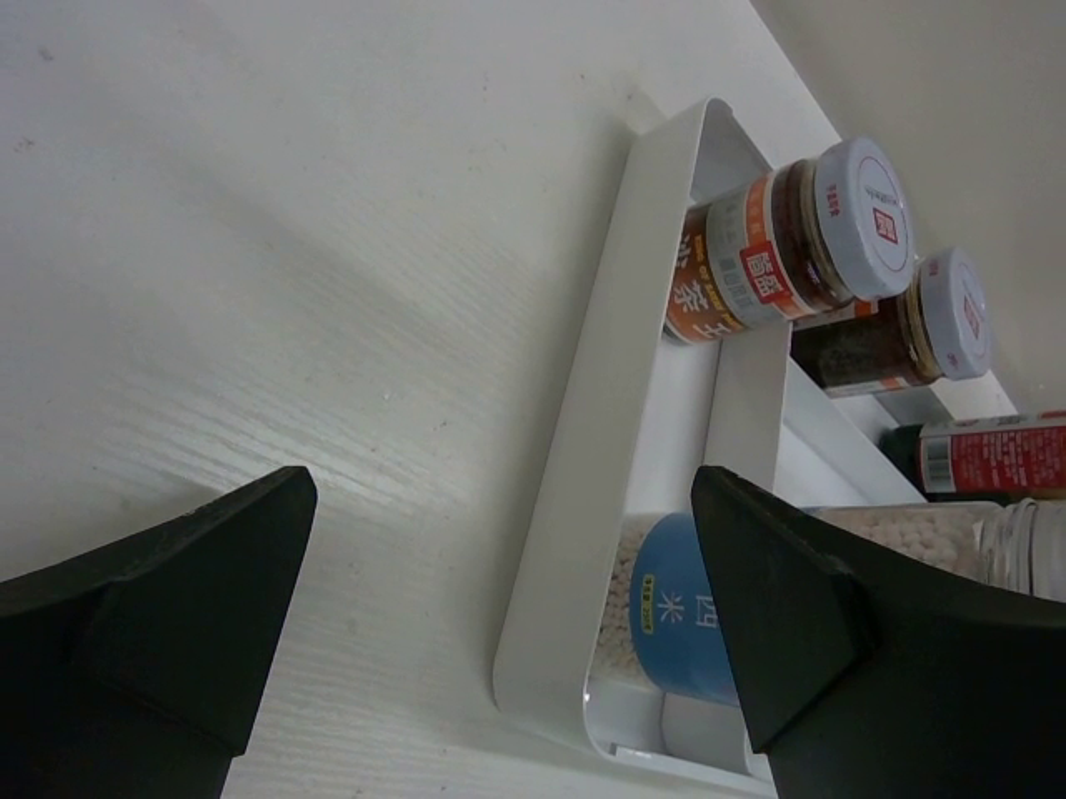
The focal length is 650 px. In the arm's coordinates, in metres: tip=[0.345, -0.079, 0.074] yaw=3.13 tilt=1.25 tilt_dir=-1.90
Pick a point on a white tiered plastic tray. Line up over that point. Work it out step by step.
White tiered plastic tray: pixel (753, 408)
Where the gripper would land: (366, 502)
Error right in the image ≈ 0.177 m
Error up in the image ≈ 0.052 m
Image right, in the arm's axes = (cos(yaw), sin(yaw)) = (cos(3.13), sin(3.13)) = (-1.000, 0.012)
Image up, in the arm's axes = (-sin(yaw), cos(yaw)) = (-0.012, -1.000)
Move = error right · image right + error up · image up = 0.177 · (-1.000, 0.012) + 0.052 · (-0.012, -1.000) = (-0.178, -0.050) m
Goal = tip + move = (0.345, -0.079) + (-0.178, -0.050) = (0.167, -0.129) m
Distance to move = √((-0.178)² + (-0.050)²) = 0.185 m
Lined up before moving (within 0.02 m)? 0.185 ≥ 0.02, so no
